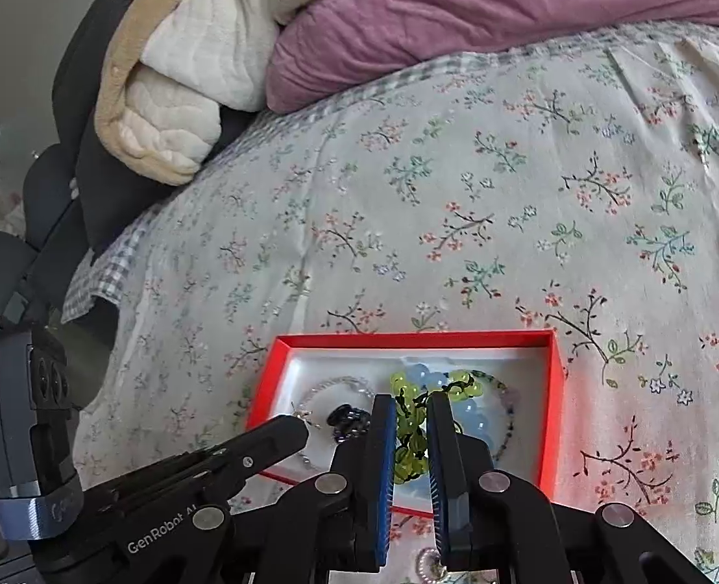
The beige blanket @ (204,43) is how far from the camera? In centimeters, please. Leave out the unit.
55.8
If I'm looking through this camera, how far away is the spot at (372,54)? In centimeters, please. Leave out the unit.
49.6
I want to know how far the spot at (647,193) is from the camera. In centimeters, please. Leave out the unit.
22.4
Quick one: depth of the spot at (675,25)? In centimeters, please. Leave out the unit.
28.8
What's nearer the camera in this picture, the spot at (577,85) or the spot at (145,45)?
spot at (577,85)
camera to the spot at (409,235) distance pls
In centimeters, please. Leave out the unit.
32.3
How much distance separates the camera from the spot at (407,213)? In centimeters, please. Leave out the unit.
33.2
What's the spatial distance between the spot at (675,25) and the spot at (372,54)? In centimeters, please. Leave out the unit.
41.5
